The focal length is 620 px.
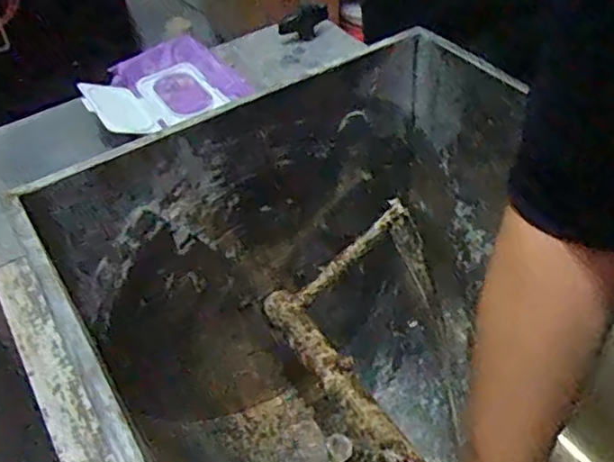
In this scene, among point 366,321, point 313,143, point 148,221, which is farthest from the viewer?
point 366,321

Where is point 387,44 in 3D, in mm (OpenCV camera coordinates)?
(70, -162, 541)

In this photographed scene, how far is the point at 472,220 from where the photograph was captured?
603 millimetres

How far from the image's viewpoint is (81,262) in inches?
19.17

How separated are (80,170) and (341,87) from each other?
22.7cm

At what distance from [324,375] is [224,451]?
0.190 meters

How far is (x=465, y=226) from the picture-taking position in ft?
2.025

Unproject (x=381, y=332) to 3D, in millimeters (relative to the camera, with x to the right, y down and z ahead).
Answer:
(90, 124, 760)

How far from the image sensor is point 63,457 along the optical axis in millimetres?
354

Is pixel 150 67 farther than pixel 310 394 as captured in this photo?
No

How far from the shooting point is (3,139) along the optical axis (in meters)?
0.568

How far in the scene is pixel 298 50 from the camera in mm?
651

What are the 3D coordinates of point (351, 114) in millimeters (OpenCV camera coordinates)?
(40, -104, 558)

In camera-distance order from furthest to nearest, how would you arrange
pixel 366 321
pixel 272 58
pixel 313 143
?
1. pixel 366 321
2. pixel 272 58
3. pixel 313 143

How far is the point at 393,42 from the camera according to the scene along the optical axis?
1.778 ft

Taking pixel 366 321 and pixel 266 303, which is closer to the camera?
pixel 266 303

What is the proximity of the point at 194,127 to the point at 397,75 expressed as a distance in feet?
0.650

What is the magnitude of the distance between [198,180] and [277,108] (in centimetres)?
8.7

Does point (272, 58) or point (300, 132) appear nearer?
point (300, 132)

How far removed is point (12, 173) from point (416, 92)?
0.375 meters

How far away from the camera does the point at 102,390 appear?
312mm

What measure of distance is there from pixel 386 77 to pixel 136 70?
237mm

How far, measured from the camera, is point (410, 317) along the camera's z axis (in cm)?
74.3
